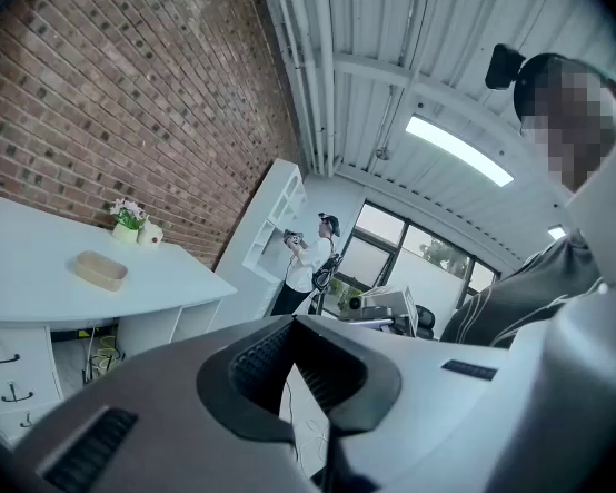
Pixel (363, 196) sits 266.7 centimetres from the camera.
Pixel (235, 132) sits 100.4 centimetres from the camera.
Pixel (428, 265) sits 271.3 centimetres from the camera.
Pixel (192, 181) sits 90.3 centimetres from the camera.
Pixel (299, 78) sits 106.5 centimetres from the camera.
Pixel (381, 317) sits 19.3 centimetres from the camera.
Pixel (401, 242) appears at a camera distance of 273.9 centimetres.
